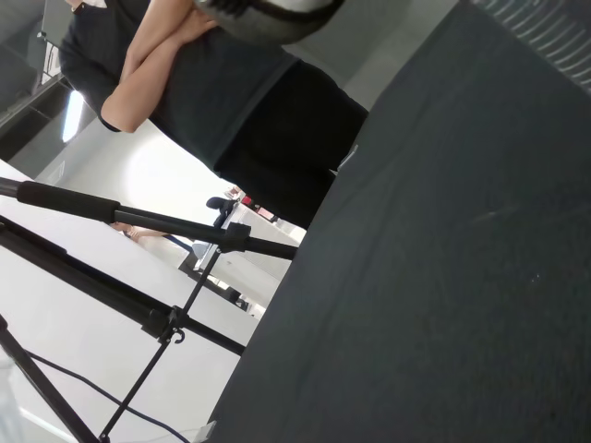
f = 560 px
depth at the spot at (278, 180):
1581 millimeters
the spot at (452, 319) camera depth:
246 millimeters
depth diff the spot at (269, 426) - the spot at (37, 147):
-6556 millimeters
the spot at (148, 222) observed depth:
723 millimeters
